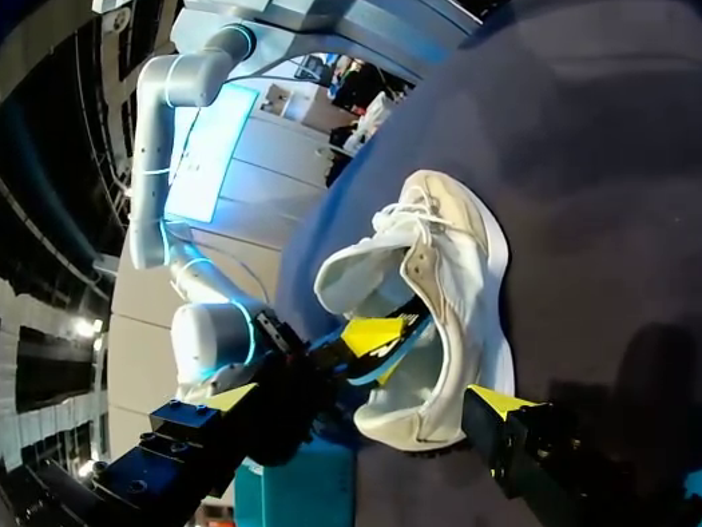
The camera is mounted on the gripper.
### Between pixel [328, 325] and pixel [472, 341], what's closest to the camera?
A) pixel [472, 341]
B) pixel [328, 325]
A) pixel [472, 341]

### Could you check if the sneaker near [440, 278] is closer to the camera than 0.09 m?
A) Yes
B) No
B) No

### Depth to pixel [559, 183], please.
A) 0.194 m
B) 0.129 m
A) 0.194 m

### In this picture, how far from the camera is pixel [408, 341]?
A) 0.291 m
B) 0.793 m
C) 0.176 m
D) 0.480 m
C) 0.176 m

